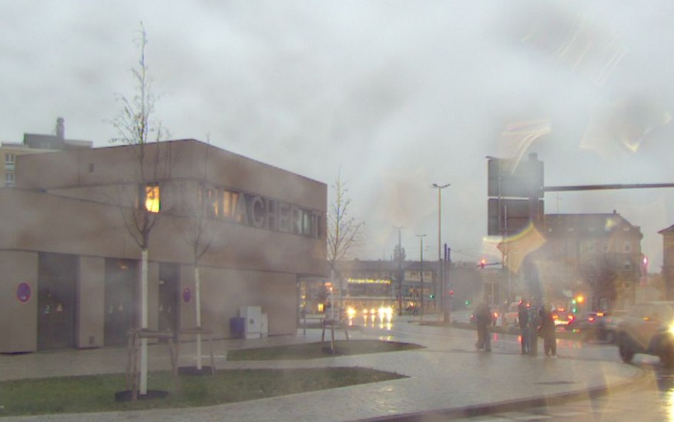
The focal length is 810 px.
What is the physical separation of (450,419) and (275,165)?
28933mm

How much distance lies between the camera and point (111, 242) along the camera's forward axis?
2690cm

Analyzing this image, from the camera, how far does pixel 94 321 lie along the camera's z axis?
1020 inches

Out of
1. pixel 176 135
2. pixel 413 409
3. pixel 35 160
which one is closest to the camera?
pixel 413 409

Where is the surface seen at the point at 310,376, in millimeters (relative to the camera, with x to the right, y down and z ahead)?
(-545, 3199, 16204)

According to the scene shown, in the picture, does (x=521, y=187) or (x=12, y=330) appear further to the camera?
(x=521, y=187)

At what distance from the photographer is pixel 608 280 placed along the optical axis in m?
75.9

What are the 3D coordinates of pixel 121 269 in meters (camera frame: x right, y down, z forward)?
(-7.39, 1.92, 27.61)

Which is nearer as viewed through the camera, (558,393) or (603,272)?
(558,393)

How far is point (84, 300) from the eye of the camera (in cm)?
2540

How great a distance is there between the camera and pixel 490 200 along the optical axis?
2637 centimetres

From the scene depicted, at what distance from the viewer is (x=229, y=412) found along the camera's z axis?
10092 mm

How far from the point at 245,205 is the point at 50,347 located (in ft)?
45.7

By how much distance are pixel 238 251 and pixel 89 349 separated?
1237 centimetres

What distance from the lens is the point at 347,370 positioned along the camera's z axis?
17392 mm

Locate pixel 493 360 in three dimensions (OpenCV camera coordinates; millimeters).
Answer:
(3782, 3485, 19584)

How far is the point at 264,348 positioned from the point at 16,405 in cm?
1370

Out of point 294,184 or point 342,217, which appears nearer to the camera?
point 342,217

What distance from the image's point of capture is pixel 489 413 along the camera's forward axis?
1037 centimetres

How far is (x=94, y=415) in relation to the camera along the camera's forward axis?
390 inches

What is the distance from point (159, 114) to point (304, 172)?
1073 inches

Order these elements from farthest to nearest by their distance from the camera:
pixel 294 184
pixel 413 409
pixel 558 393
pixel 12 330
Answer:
pixel 294 184 > pixel 12 330 > pixel 558 393 > pixel 413 409

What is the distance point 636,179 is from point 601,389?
15358 millimetres
